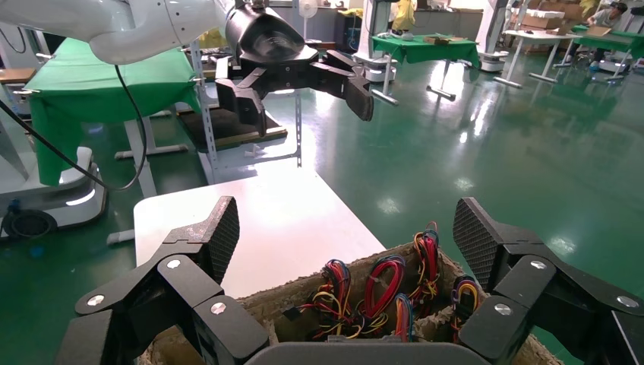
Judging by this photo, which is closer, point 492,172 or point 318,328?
point 318,328

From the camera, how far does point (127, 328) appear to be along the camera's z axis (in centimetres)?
8.7

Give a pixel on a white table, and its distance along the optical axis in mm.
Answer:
(266, 217), 887 mm

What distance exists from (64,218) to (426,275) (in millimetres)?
1854

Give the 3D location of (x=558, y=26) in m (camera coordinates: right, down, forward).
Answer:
(2.571, -1.753, 3.598)

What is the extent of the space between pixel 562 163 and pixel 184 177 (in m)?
2.490

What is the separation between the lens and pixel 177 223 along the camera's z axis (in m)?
0.877

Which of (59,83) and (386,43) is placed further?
(386,43)

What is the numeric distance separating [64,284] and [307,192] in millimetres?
1201

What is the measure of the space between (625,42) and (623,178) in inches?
96.05

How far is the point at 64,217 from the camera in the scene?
1.621 m

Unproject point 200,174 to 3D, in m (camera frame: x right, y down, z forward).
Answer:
(-0.793, -0.075, 2.128)

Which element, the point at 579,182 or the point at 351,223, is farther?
the point at 579,182

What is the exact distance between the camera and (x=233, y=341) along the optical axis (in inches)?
2.77

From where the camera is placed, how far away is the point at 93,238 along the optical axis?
1.614 metres

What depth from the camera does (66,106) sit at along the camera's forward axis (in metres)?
1.128

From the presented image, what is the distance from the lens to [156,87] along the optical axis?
3.863 ft

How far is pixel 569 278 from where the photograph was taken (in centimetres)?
9.3
